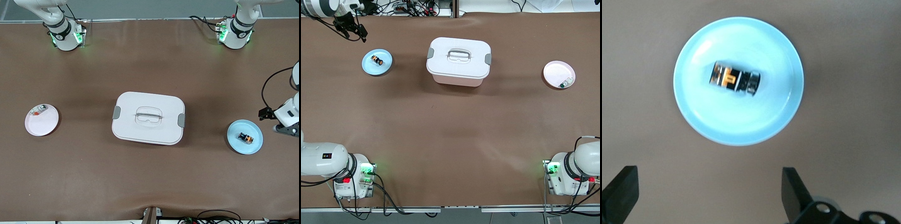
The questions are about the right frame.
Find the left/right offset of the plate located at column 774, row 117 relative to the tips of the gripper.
Roughly 8.4 cm right for the plate located at column 774, row 117.
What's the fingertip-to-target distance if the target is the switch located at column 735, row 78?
Around 17.9 cm to the switch located at column 735, row 78.
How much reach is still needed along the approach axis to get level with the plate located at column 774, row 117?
20.2 cm forward.
